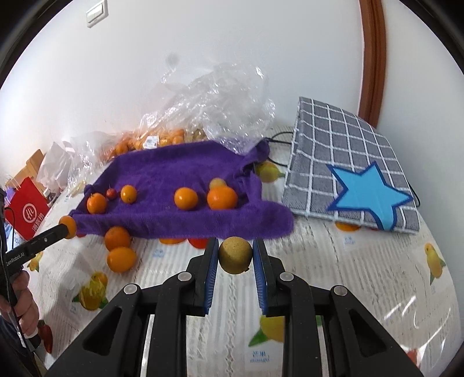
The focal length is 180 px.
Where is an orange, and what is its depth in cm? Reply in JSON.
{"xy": [186, 198], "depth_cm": 24.2}
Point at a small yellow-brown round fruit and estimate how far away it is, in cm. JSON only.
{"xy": [235, 251], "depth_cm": 10.7}
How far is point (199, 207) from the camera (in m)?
0.256
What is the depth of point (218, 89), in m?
0.270
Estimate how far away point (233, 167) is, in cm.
32.5
